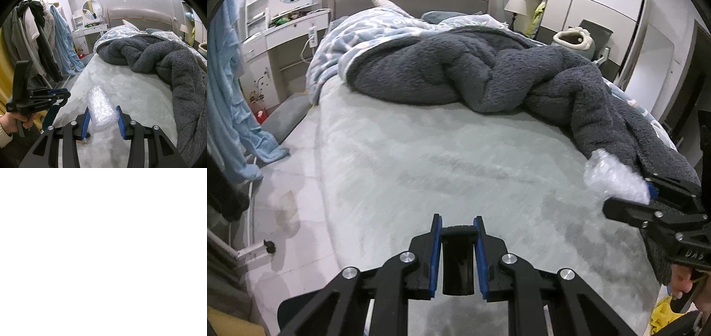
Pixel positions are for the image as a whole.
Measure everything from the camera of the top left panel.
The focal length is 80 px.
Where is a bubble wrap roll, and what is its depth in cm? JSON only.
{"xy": [101, 107], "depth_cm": 9.7}
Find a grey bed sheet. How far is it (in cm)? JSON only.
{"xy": [136, 90], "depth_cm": 25.3}
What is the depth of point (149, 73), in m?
0.30
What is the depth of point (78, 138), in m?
0.06
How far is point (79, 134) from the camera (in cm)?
6.2
